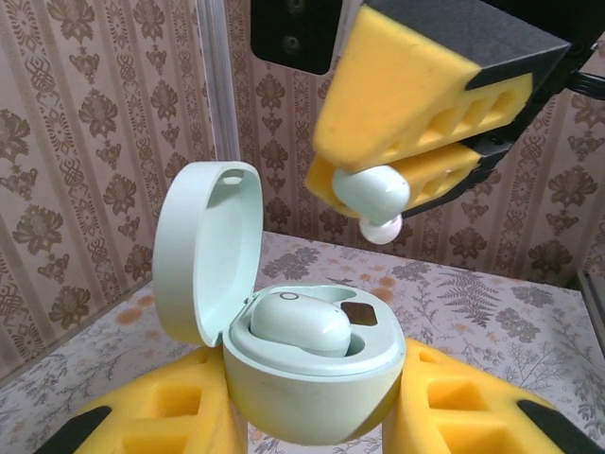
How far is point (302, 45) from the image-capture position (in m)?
0.169

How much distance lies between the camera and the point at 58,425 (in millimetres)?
418

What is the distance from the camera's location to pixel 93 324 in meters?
0.570

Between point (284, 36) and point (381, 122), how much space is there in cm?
10.4

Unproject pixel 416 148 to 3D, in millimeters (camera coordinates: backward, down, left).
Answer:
(-99, -21, -30)

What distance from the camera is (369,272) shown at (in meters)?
0.678

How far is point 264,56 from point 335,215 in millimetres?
653

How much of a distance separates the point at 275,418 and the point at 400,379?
2.7 cm

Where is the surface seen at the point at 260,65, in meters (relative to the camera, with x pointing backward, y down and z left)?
(-0.747, -0.329, 0.092)

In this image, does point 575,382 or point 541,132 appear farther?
point 541,132

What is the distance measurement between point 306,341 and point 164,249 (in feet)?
0.112

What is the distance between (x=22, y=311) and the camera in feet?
1.687

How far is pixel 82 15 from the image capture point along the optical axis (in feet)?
1.716

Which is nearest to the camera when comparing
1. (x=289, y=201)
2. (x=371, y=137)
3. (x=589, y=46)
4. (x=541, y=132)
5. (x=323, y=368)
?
(x=323, y=368)

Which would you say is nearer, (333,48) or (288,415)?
(288,415)

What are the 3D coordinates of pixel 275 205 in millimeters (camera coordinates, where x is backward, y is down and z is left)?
(-883, -52, 72)

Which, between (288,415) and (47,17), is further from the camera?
(47,17)

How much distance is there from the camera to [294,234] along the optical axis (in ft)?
2.934

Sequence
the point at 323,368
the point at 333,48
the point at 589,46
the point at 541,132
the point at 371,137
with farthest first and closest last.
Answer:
the point at 541,132 → the point at 333,48 → the point at 589,46 → the point at 371,137 → the point at 323,368

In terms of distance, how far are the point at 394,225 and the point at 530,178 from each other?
24.91 inches

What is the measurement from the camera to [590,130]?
1.846 ft

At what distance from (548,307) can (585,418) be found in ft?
0.654

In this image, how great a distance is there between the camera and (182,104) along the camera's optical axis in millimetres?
728
